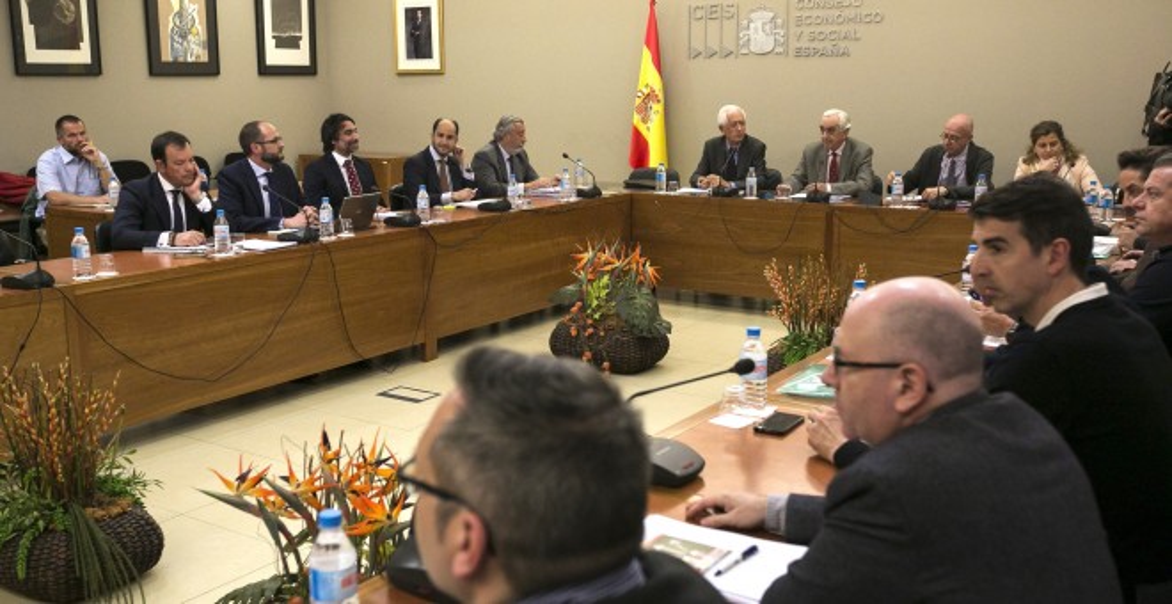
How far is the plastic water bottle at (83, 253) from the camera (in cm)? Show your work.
Opposite edges: (78, 226), (83, 280)
True size parallel to the image plane ≈ 21.6 cm
Size in the image = √((83 − 78)² + (280 − 226)²) = 54 px
Focal length ≈ 1160 px
Depth = focal length × true size ÷ size in the image = 1160 × 21.6 ÷ 54 = 464.0 cm
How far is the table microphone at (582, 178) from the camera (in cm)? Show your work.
Opposite edges: (565, 152), (582, 198)
True size parallel to the image plane ≈ 32.0 cm
Size in the image = √((582 − 565)² + (198 − 152)²) = 49 px
Depth = focal length × true size ÷ size in the image = 1160 × 32.0 ÷ 49 = 757.6 cm
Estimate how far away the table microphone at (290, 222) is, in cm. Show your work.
Opposite edges: (266, 220), (318, 220)
True size parallel to the image plane ≈ 25.0 cm
Size in the image = 318 − 266 = 52 px
Depth = focal length × true size ÷ size in the image = 1160 × 25.0 ÷ 52 = 557.7 cm
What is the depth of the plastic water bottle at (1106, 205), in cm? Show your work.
Opposite edges: (1106, 188), (1104, 223)
True size parallel to the image plane ≈ 18.3 cm
Size in the image = √((1106 − 1104)² + (223 − 188)²) = 35 px
Depth = focal length × true size ÷ size in the image = 1160 × 18.3 ÷ 35 = 606.5 cm
